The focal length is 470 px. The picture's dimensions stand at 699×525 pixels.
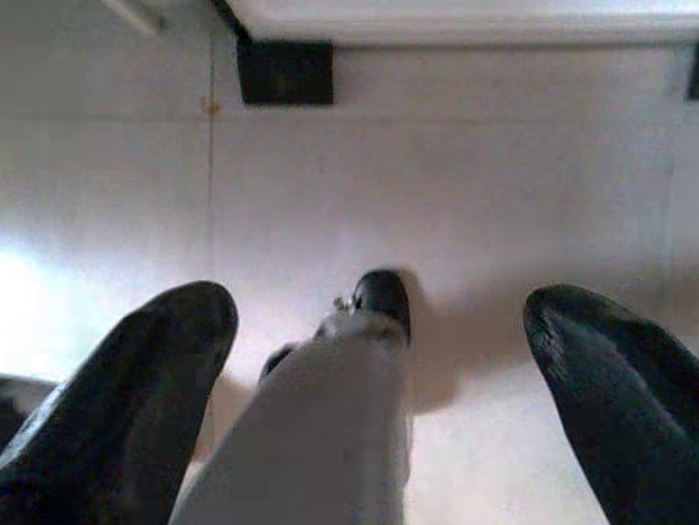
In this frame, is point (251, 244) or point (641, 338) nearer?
point (641, 338)

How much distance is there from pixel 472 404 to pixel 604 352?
1.811ft

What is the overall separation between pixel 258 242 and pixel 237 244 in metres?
0.03

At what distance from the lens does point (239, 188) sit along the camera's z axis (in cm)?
58.2

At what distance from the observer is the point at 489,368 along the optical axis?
0.58 m

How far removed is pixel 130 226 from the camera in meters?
0.60

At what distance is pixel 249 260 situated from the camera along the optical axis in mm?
591

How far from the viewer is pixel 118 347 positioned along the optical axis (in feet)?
0.23

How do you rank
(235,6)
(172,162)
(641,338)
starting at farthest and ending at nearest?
(172,162) → (235,6) → (641,338)

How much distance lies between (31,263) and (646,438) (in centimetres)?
73.0

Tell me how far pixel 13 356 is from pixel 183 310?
71.7cm

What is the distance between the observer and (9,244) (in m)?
0.62

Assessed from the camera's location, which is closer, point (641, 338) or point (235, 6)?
point (641, 338)

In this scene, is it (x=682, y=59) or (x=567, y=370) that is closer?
(x=567, y=370)

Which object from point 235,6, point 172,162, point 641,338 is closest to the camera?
point 641,338

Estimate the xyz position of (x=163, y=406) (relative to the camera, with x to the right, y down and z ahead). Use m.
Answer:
(-0.028, 0.022, 0.070)

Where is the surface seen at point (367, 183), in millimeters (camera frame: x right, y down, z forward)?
(22, -96, 564)

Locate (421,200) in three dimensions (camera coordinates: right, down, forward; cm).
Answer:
(8.7, -7.4, 56.1)

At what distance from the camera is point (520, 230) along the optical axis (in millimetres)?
557

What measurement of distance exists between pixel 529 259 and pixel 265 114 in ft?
1.20

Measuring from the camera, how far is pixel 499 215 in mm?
557

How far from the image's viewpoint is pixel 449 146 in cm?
55.2

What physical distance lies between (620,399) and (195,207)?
0.58 m
